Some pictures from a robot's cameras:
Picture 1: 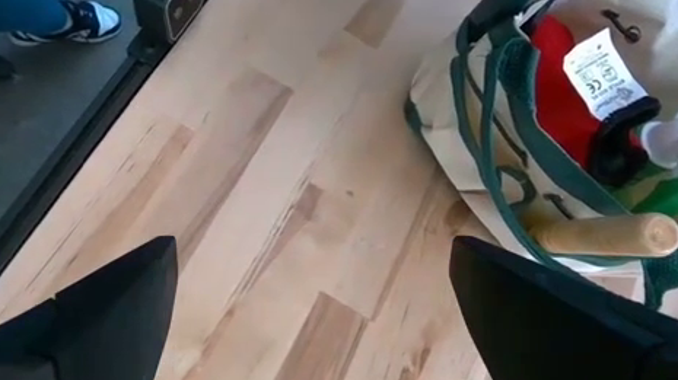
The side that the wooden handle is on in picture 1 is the right.
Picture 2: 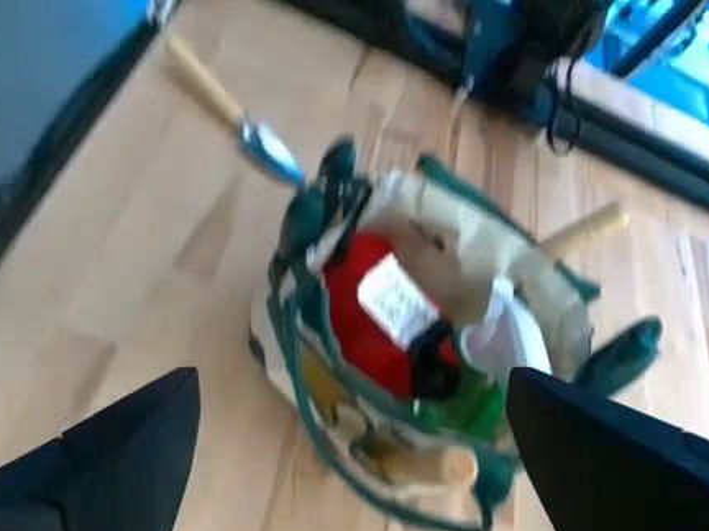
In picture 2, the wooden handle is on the left.
